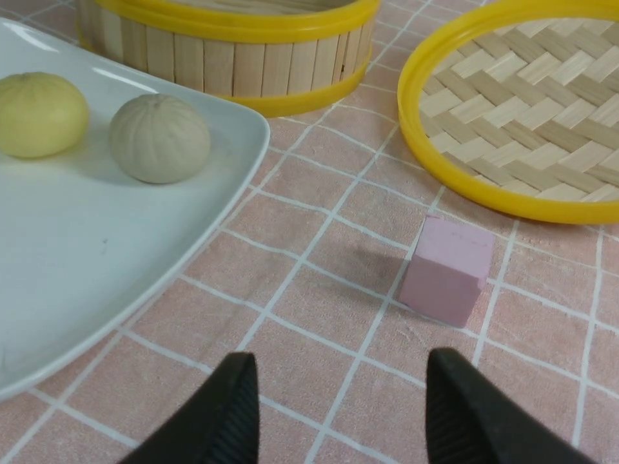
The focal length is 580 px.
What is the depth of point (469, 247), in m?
0.277
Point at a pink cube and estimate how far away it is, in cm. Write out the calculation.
Pixel: (449, 265)
Edge pixels: (432, 318), (463, 225)
Span in the image = √((463 − 432)² + (318 − 225)²) = 98 px
Real span ≈ 4.8 cm
Distance from the camera = focal length × real span / span in the image = 580 × 4.8 / 98 = 28.4 cm
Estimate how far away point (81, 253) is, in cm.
28.0
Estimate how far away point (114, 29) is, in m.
0.375
